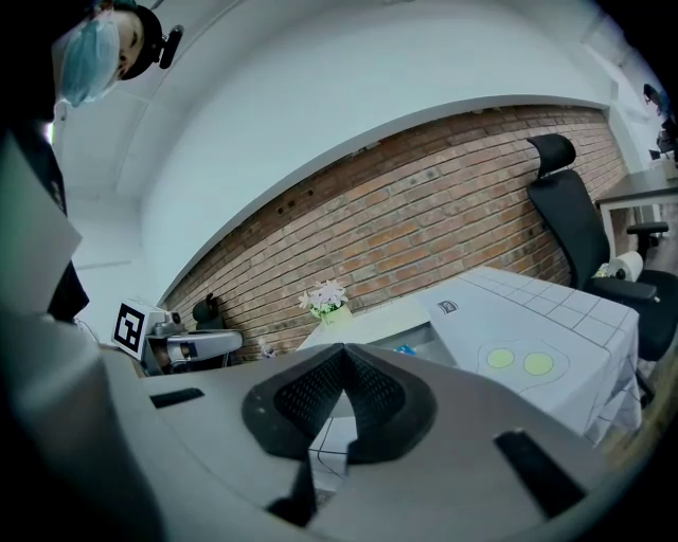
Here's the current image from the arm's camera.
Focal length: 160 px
Estimate, in the real 3D scene, the distance from the open box at <414, 342> to the spot at pixel <318, 290>. (in centimetres) Round it. Leave out the unit.
=> 40
Find the distance between the open box at <414, 342> and the camera. (in centimetres) Round it. Leave out the unit.
=> 31
what is the distance from camera to the spot at pixel <220, 264> minus the distance to the spot at pixel <363, 212>
(in centimetres) Round it. Leave out the unit.
=> 31
